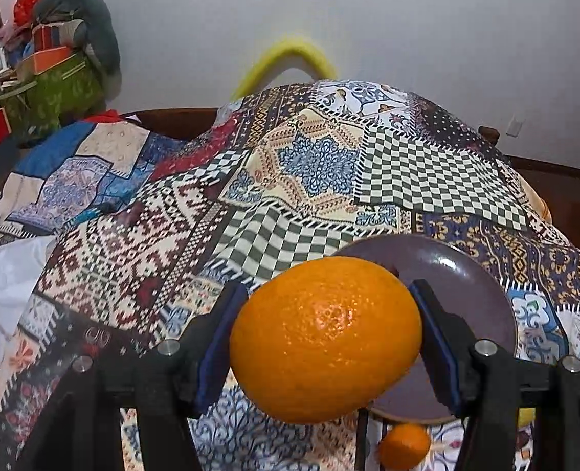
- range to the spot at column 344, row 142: 19.0 inches.
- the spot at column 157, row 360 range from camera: 2.9 inches.
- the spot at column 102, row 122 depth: 31.8 inches.
